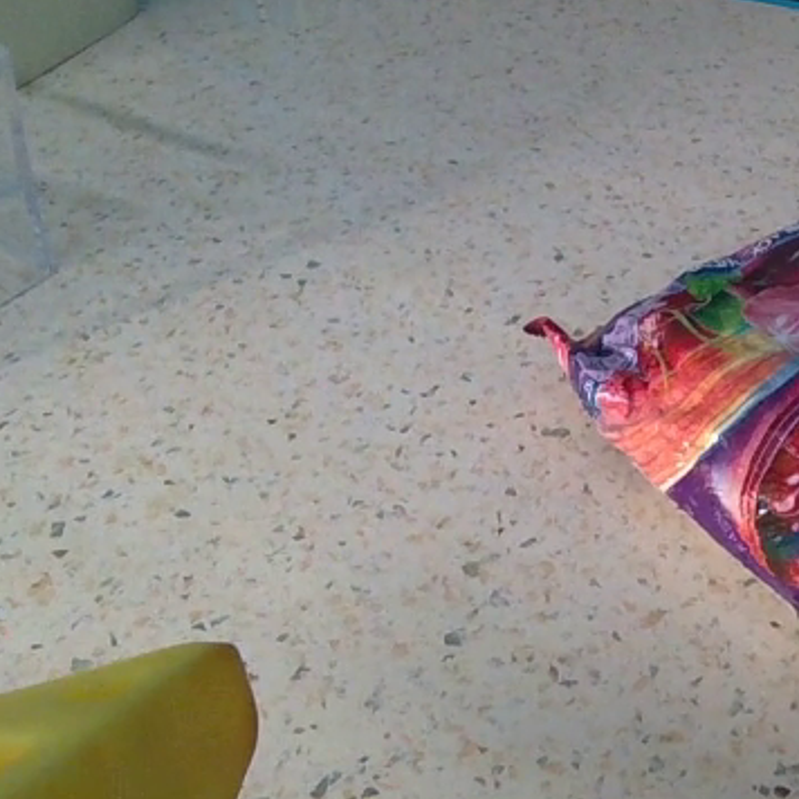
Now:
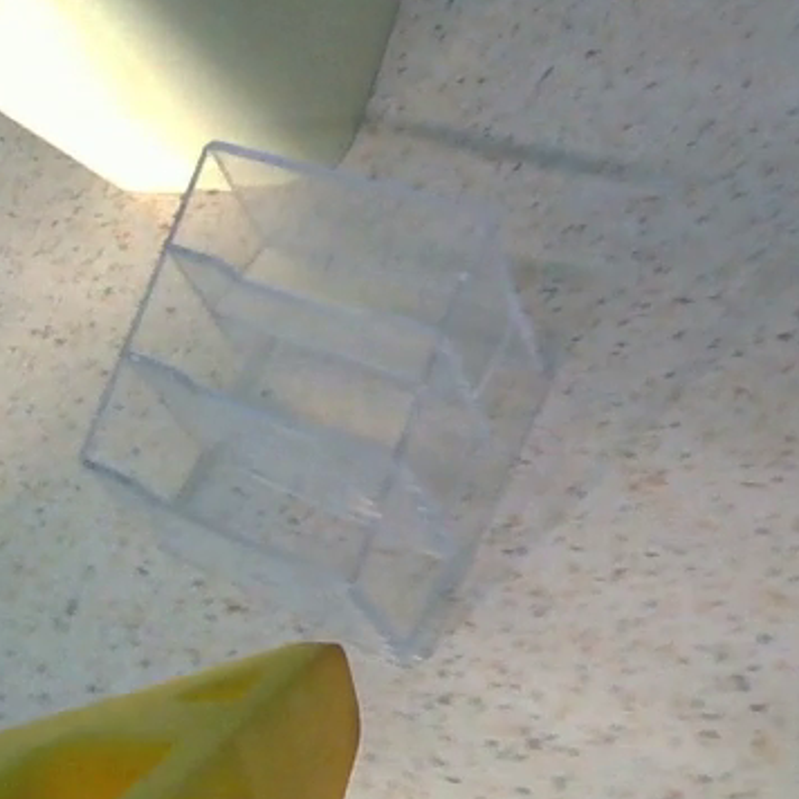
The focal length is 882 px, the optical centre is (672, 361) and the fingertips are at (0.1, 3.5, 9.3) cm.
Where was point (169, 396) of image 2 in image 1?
out of view
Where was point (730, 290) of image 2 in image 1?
[260, 239]
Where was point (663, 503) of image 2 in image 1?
[88, 377]
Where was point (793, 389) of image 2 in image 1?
[268, 312]
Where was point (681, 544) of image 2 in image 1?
[84, 409]
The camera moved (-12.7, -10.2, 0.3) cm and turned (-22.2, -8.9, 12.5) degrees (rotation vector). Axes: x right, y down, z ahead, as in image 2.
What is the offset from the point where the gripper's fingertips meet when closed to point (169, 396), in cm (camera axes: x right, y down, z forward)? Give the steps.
Match in image 1: out of view, so can't triangulate
Depth ≈ 27.2 cm
Right of the camera ≈ -15.7 cm
Down from the camera ≈ 1.1 cm
Offset = (right, down, depth) - fingertips = (-15.7, 1.1, 27.2) - (0.1, 3.5, 9.3) = (-15.8, -2.4, 17.9) cm
Is that point where the fingertips would close? no
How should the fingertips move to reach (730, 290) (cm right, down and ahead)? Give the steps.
Match in image 1: (260, 239)
Lens distortion: small
With the camera's turn undone = (260, 239) rotated by (22.2, 8.9, -12.5) degrees = (325, -37)
Disparity in x = 325 - 730 = -405 px
Pixels from centre = 325 - 672 = -347 px
Depth = (focal length * move right - pixels from centre * move ahead) / disparity = (882 * (-12.7) - (-347) * 0.3) / (-405) = (-11201.4 - (-104.1)) / (-405) = -11097.3 / (-405) = 27.4 cm
Right of the camera = (x - centre x) * depth / focal length = (730 - 672) * 27.4 / 882 = 1.8 cm
Down from the camera = (y - centre y) * depth / focal length = (290 - 361) * 27.4 / 882 = -2.2 cm
Offset = (right, down, depth) - fingertips = (1.8, -2.2, 27.4) - (0.1, 3.5, 9.3) = (1.7, -5.7, 18.1) cm
Is that point where the fingertips would close? no
